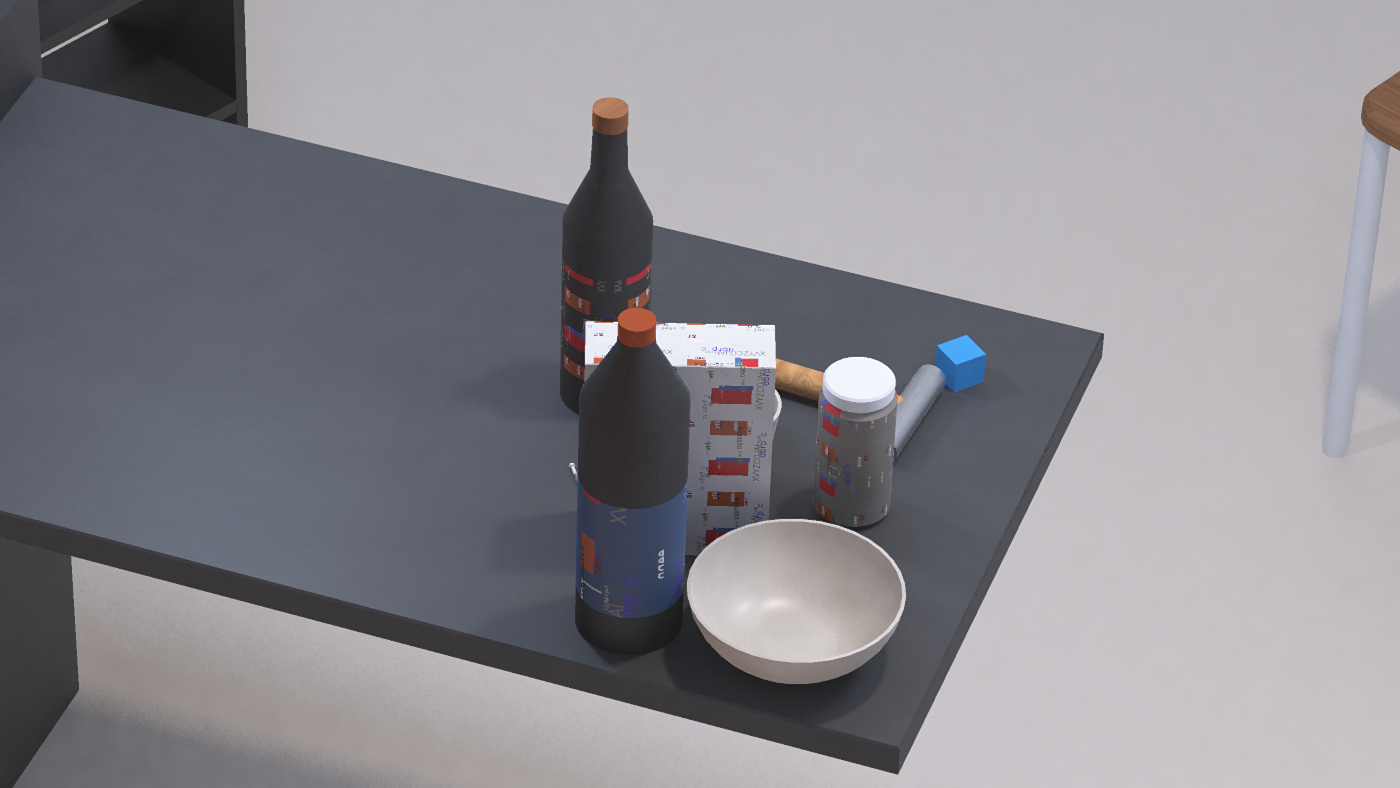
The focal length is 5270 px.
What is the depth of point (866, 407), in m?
4.316
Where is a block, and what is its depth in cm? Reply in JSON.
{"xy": [961, 363], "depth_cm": 452.9}
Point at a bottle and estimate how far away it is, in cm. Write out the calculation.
Location: (632, 494)
Edge pixels: (578, 480), (687, 482)
Span in pixels = √((687 - 578)² + (482 - 480)²) = 109 px
Actual span ≈ 8.7 cm
Depth = focal length · actual span / span in pixels = 5270 · 8.7 / 109 = 420.6 cm
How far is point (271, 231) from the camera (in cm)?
469.6
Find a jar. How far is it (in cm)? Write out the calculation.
Location: (855, 442)
Edge pixels: (849, 526), (860, 357)
Span in pixels = √((860 - 849)² + (526 - 357)²) = 169 px
Actual span ≈ 14.6 cm
Depth = focal length · actual span / span in pixels = 5270 · 14.6 / 169 = 455.3 cm
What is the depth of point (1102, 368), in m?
5.823
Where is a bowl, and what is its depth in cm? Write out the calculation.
Location: (795, 599)
Edge pixels: (689, 601), (904, 601)
Span in pixels = 904 - 689 = 215 px
Actual span ≈ 17.4 cm
Depth = focal length · actual span / span in pixels = 5270 · 17.4 / 215 = 426.5 cm
